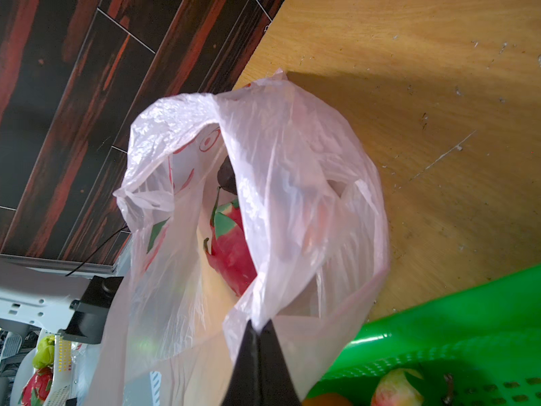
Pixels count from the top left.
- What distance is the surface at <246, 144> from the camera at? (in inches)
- 4.2 inches or so.
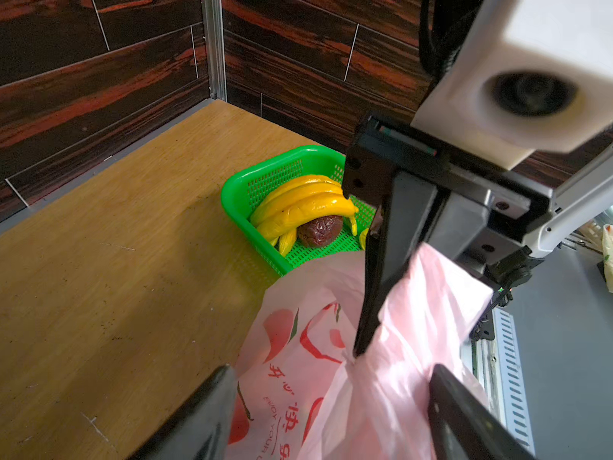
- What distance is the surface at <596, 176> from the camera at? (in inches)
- 11.5 inches or so.
